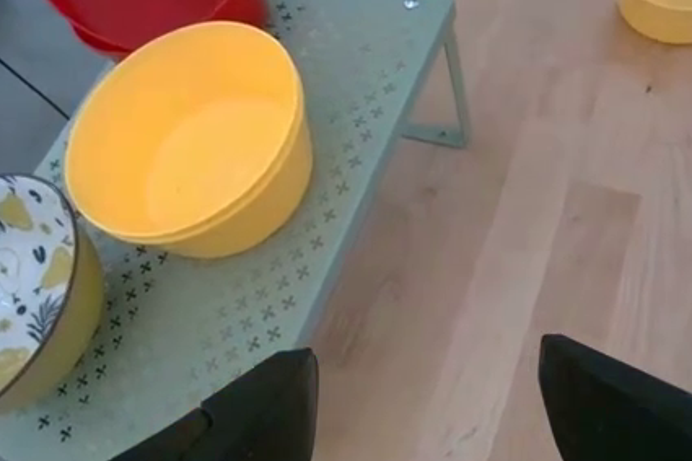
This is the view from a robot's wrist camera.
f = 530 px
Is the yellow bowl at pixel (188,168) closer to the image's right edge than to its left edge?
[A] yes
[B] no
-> [B]
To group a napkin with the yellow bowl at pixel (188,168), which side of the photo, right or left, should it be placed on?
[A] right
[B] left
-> [B]
